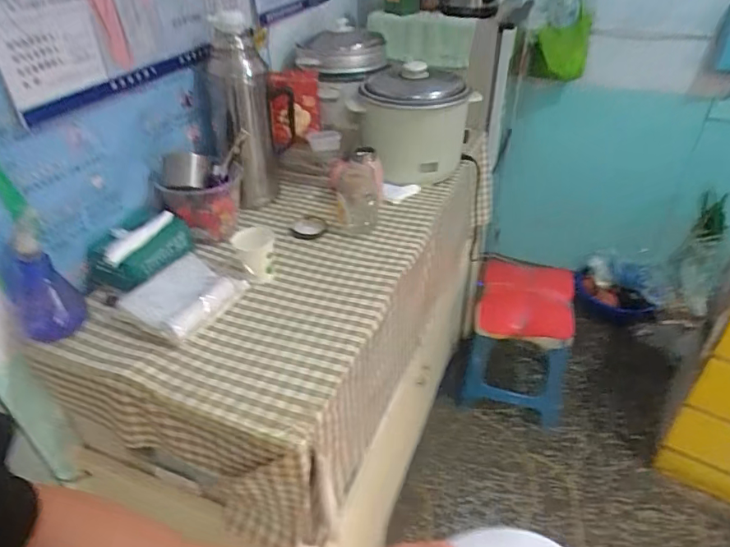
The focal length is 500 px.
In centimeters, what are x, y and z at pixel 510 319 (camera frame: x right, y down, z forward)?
(44.5, 14.0, 151.9)

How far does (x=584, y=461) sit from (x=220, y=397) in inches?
52.57

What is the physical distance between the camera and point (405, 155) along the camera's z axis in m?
1.105

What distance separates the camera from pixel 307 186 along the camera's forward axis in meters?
1.203

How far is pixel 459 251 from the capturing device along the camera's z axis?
1367mm

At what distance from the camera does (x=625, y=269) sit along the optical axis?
197.3 cm

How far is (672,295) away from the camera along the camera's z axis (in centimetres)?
189.9

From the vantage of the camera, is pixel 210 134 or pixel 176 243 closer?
pixel 176 243

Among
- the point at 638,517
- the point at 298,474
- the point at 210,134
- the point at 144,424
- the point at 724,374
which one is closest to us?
the point at 298,474

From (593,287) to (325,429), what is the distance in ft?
5.513

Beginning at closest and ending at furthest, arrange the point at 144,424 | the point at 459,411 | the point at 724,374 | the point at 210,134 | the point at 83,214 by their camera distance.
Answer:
the point at 144,424
the point at 83,214
the point at 210,134
the point at 724,374
the point at 459,411

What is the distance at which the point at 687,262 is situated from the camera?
6.454 ft

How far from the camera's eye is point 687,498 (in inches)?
57.27

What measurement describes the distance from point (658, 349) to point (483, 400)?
2.331ft

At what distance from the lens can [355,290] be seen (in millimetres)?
871

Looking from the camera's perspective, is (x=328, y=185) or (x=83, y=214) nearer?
(x=83, y=214)

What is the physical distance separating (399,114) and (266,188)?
1.237 ft

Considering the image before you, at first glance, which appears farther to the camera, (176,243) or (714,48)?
(714,48)

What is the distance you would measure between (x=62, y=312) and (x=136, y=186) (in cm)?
28.2

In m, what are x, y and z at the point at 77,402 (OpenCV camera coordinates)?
(-0.460, 0.207, 0.793)

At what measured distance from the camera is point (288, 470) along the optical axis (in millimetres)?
632

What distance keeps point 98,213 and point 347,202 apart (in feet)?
1.515

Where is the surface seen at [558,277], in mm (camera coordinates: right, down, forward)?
(630, 12, 1611)
